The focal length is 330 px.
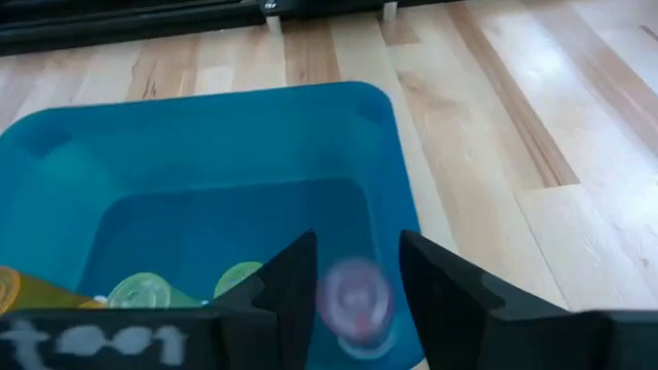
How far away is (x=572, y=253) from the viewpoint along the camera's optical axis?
0.173 metres

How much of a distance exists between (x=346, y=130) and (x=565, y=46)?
0.693 feet

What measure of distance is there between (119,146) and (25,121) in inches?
1.56

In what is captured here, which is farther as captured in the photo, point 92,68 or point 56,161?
point 92,68

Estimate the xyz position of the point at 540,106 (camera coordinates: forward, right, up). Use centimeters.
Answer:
(23.0, 14.5, 5.7)

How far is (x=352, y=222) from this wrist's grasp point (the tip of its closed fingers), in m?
0.080

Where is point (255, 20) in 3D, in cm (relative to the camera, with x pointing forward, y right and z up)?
(29.8, -6.9, 15.2)

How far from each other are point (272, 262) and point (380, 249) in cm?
10.6

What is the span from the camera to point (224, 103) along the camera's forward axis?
0.538 ft

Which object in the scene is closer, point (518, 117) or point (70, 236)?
point (70, 236)

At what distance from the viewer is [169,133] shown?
0.177 metres

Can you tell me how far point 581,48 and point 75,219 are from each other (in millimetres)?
373

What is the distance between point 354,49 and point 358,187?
134 mm

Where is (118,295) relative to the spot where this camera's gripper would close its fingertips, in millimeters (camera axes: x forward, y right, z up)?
(3, -83, -17)

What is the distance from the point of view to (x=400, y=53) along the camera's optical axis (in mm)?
267

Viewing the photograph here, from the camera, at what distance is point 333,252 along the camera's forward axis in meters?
0.181

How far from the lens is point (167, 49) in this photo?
0.943 feet

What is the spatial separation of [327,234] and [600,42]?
27.0cm

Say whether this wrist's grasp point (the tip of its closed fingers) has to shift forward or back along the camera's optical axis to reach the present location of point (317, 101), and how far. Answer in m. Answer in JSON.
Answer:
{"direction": "forward", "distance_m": 0.057}

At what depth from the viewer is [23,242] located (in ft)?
0.514

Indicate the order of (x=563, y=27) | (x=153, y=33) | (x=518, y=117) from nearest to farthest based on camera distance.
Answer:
(x=518, y=117), (x=563, y=27), (x=153, y=33)

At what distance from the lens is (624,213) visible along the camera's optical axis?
7.24 inches

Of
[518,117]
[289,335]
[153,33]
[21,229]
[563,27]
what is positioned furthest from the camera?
[153,33]

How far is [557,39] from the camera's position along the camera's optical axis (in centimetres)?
26.6

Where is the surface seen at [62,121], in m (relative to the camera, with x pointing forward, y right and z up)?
(0.165, -0.135, 0.033)

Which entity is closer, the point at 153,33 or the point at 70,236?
the point at 70,236

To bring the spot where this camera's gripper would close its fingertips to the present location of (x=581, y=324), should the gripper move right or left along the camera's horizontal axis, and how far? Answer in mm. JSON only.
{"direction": "right", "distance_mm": 20}
